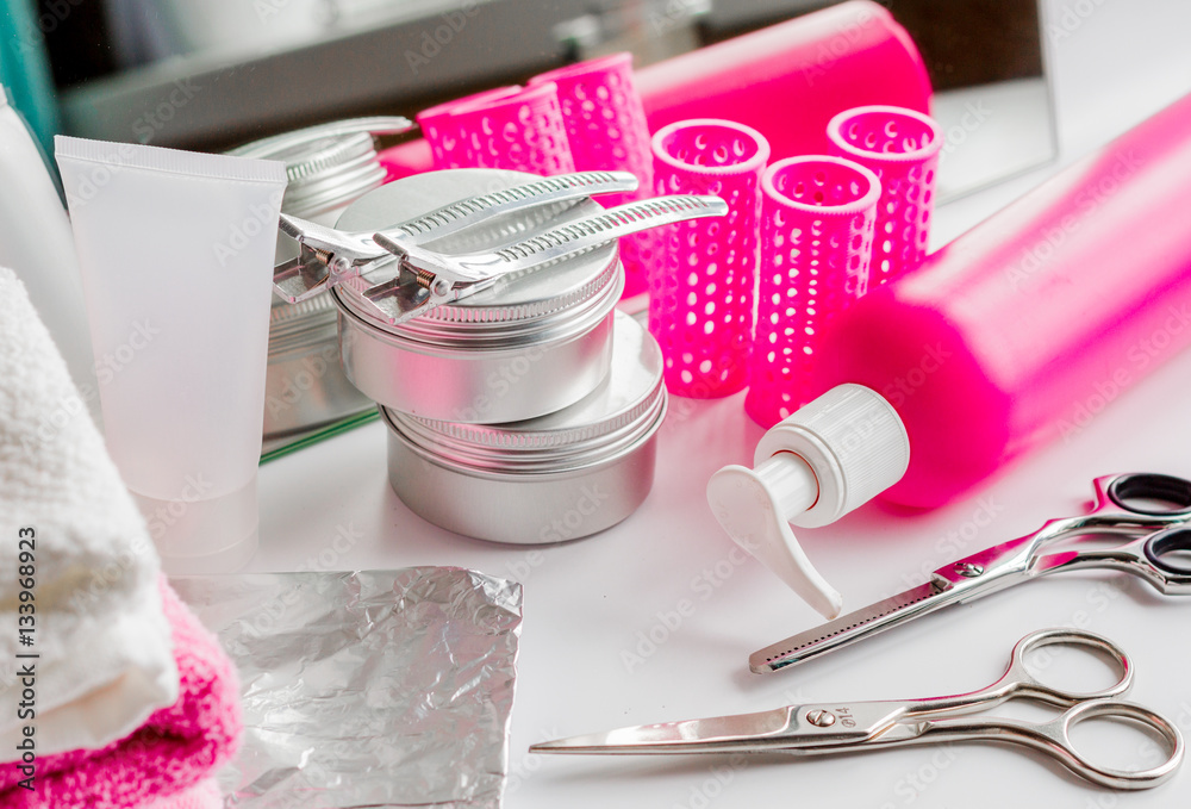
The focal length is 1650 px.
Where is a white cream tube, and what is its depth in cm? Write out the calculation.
Pixel: (180, 333)
Endpoints: (155, 147), (209, 572)
Size in the image = √((209 − 155)² + (572 − 147)²) = 428 px
Real size ≈ 10.1 cm
Distance from the camera = focal length × real size ÷ size in the image = 1650 × 10.1 ÷ 428 = 38.9 cm
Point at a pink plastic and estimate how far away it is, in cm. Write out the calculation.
Pixel: (706, 255)
Endpoints: (699, 398), (714, 119)
Size in the image = √((714 − 699)² + (398 − 119)²) = 279 px
Real size ≈ 8.0 cm
Distance from the camera = focal length × real size ÷ size in the image = 1650 × 8.0 ÷ 279 = 47.3 cm
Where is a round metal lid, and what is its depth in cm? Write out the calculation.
Pixel: (478, 238)
Endpoints: (337, 224), (616, 284)
Size in the image = √((616 − 337)² + (284 − 224)²) = 285 px
Real size ≈ 7.0 cm
Distance from the camera = focal length × real size ÷ size in the image = 1650 × 7.0 ÷ 285 = 40.5 cm
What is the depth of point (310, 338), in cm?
45.8
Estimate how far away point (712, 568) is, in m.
0.433
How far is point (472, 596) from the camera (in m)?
0.399
